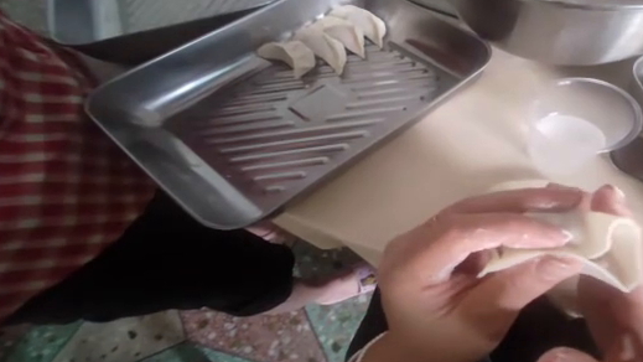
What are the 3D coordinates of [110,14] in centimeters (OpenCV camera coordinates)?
(-19.1, -21.4, 45.1)

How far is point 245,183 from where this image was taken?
331 mm

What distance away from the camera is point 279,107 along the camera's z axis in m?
0.353

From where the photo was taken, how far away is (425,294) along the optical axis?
0.146 m

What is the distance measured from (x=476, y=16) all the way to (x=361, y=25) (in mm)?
124

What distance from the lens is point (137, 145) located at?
0.333 meters

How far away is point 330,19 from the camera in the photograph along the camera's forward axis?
0.355 metres

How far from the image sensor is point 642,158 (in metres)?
0.217

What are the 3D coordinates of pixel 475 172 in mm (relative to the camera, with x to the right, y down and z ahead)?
(111, -7, 271)

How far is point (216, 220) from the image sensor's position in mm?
272

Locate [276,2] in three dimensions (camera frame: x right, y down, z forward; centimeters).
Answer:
(-3.6, -20.0, 34.9)

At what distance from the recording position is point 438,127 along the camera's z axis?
295 millimetres

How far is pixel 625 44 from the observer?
23.3cm
